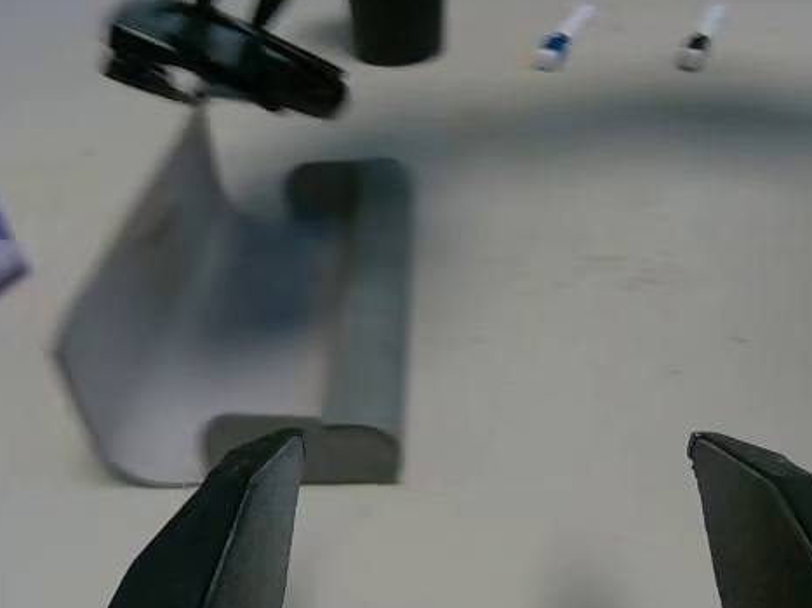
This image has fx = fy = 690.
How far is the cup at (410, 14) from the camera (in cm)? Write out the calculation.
Actual size ~ 5.5 cm
Edge pixels: (352, 14), (442, 14)
Size in the image = 442 - 352 = 90 px
Depth = focal length * actual size / size in the image = 690 * 5.5 / 90 = 42.2 cm
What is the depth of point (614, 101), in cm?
37.5
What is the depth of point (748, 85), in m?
0.384
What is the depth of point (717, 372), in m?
0.221
